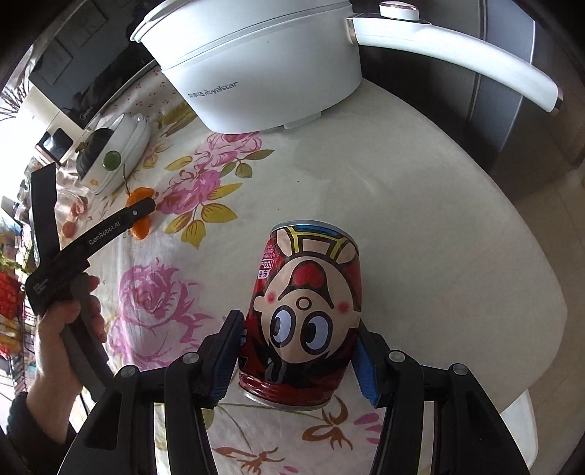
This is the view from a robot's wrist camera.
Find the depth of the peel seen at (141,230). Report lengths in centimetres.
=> 20.3 cm.
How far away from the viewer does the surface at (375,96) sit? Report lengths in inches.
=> 7.6 in.
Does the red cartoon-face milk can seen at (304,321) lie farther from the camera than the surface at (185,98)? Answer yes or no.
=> No.
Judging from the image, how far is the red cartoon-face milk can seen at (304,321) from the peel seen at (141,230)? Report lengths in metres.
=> 0.215 m.
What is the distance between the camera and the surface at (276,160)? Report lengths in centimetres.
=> 19.4 cm.
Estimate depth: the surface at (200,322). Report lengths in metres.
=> 0.158 m.
